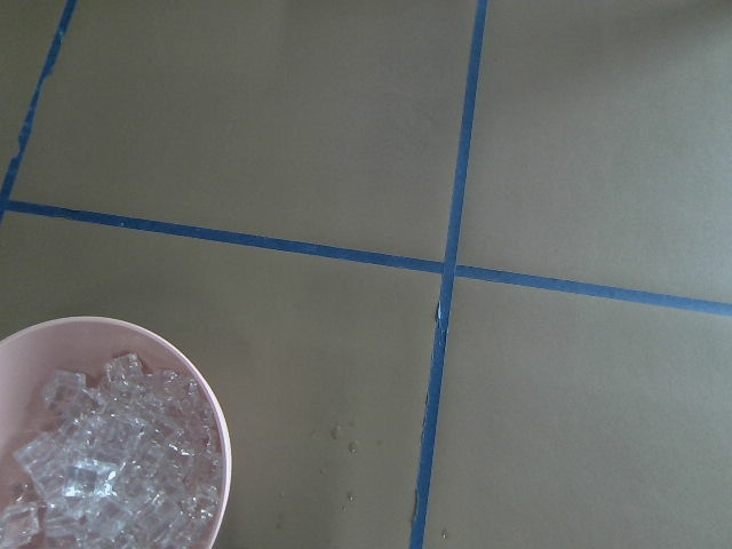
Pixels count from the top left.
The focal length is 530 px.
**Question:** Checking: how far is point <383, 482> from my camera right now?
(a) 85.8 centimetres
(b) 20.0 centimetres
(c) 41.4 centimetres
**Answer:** c

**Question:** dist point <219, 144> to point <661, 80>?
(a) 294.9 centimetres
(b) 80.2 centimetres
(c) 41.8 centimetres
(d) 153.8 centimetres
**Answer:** c

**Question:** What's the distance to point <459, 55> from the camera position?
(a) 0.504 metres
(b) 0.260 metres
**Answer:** a

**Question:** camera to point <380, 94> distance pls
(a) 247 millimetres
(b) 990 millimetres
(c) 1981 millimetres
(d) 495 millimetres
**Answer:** d

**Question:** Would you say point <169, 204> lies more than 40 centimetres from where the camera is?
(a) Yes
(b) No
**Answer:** a

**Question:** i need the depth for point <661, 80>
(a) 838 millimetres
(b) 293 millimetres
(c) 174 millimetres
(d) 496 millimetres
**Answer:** d

